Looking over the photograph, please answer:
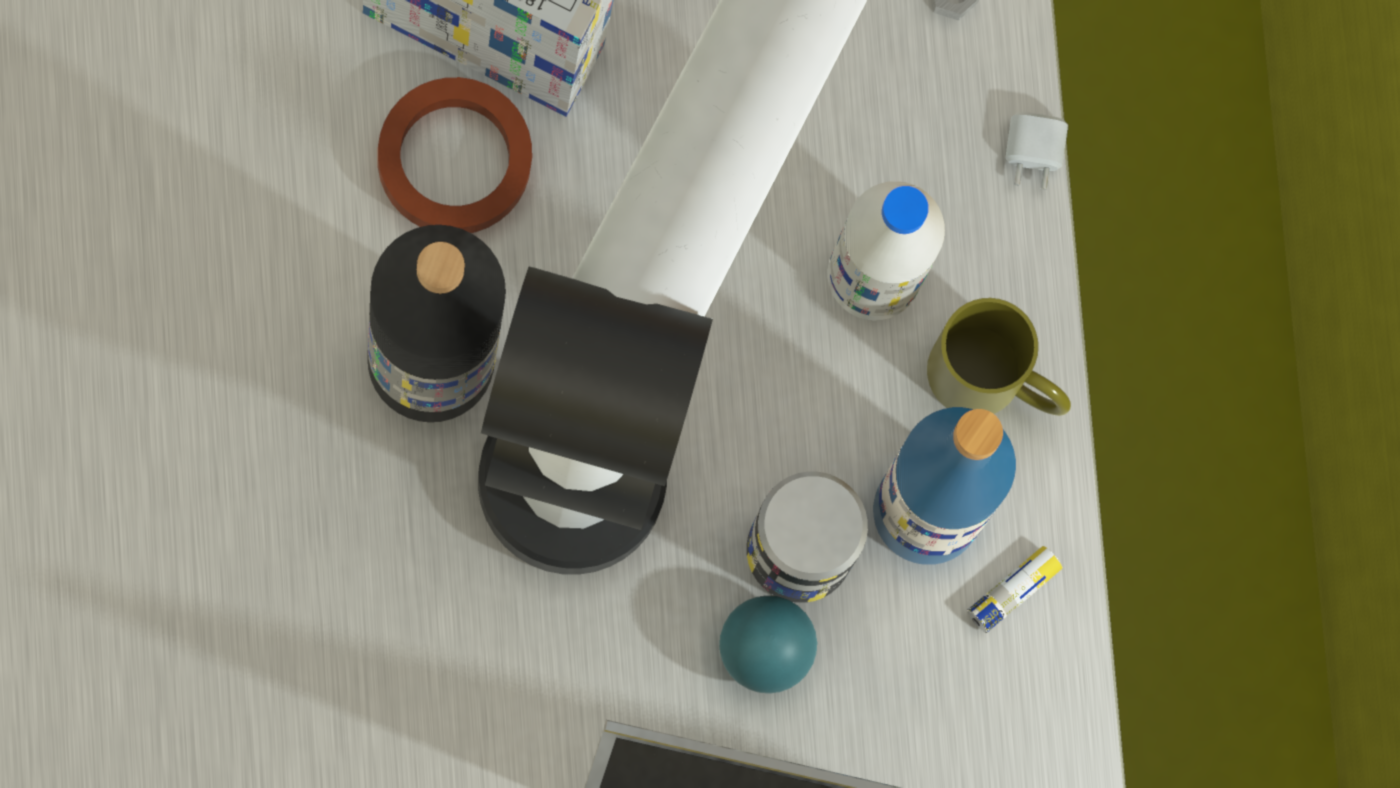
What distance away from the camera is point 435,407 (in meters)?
3.656

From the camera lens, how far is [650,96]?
3.765 m

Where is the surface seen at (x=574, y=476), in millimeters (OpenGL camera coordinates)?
(-78, -51, -3350)

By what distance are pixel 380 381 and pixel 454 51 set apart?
0.247 meters

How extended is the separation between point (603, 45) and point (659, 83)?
47mm

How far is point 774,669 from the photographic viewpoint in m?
3.634

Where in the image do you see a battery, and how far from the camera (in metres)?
(1014, 589), 3.695 metres

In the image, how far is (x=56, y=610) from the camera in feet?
12.034

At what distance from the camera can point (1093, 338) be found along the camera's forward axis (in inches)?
185.79

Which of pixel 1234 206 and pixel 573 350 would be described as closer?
pixel 573 350

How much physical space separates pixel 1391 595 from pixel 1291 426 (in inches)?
14.08

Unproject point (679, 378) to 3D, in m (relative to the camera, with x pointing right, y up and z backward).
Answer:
(-0.011, 0.009, -2.951)

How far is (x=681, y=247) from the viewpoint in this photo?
300.2cm

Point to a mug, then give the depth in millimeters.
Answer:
(990,360), 3742 millimeters

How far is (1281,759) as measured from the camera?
4.660m

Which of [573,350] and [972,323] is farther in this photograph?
[972,323]

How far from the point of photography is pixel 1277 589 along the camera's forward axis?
4.688m

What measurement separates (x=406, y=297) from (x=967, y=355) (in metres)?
0.475

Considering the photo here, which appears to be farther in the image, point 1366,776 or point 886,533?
point 1366,776
